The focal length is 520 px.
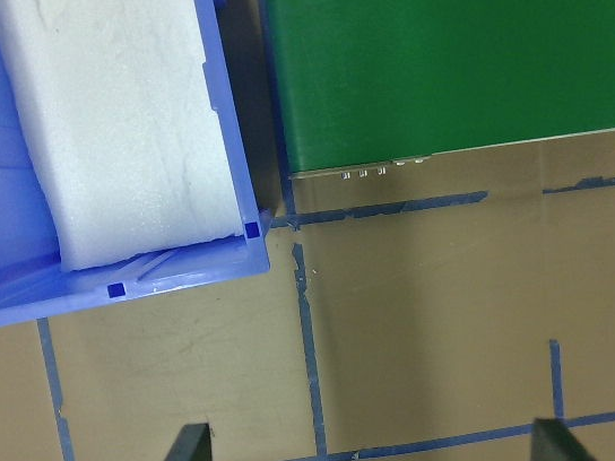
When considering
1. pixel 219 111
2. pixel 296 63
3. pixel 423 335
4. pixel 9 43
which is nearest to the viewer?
pixel 219 111

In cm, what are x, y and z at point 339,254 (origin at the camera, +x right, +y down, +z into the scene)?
(3.0, 2.3, 49.1)

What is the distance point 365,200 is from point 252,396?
217 mm

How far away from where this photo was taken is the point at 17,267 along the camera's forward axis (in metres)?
0.400

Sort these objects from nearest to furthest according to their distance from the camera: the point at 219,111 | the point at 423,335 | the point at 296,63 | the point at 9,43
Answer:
the point at 219,111 < the point at 296,63 < the point at 9,43 < the point at 423,335

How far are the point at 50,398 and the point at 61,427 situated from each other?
3.1cm

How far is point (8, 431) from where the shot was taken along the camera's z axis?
501mm

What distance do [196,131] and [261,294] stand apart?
15.9 centimetres

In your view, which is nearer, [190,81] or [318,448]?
[190,81]

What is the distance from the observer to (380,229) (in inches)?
19.28

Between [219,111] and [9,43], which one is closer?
[219,111]

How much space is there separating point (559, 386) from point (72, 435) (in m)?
0.477

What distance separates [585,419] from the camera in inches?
20.31

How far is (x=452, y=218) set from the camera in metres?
0.490

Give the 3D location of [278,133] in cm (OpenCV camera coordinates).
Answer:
(-2.6, -8.7, 47.7)

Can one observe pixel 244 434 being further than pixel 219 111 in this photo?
Yes

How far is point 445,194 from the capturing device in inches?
19.21

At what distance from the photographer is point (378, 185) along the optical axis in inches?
19.10

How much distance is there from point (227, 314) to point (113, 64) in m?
0.237

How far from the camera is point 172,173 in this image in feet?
1.467

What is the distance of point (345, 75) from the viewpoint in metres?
0.402

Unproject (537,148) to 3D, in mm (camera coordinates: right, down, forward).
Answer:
(215, -77, 486)

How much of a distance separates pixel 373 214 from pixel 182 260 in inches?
7.24
